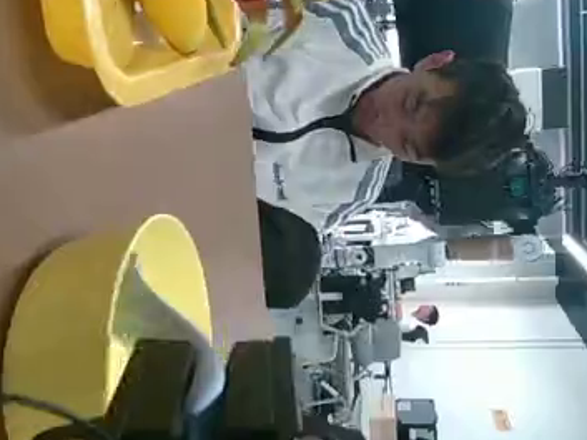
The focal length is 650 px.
Hey, which is nearer the camera, the yellow bowl located at column 77, row 336 or the striped shirt located at column 341, row 120?
the yellow bowl
Distance, the yellow bowl located at column 77, row 336 to the striped shirt located at column 341, row 120, in mm? No need to be exact. Don't use digits.
nine hundred twenty millimetres
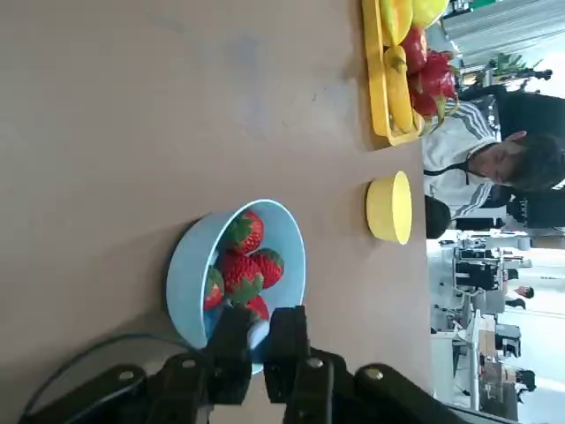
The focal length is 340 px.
Hey, which is nearer the camera, the spot at column 319, row 106 or the blue bowl located at column 190, row 265?
the blue bowl located at column 190, row 265
Distance, the spoon located at column 256, row 335 to the blue bowl located at column 190, row 265, in mm? No need to be exact. Don't use digits.
ninety-two millimetres
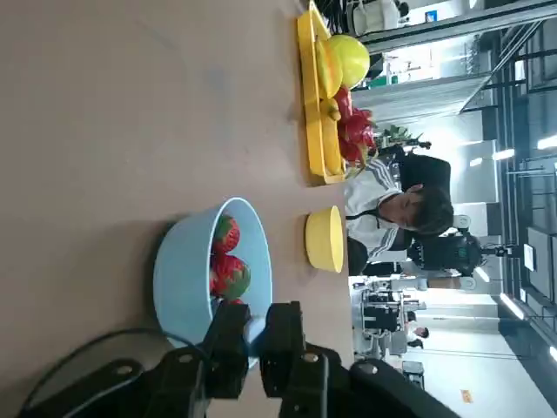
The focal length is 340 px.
Hey, which is nearer the camera, the spot at column 237, row 226 or the seated person located at column 397, row 209?
the spot at column 237, row 226
Distance, the seated person located at column 397, row 209 to the spot at column 318, row 365, in mm? No need to be exact. Don't use digits.
one thousand three hundred five millimetres
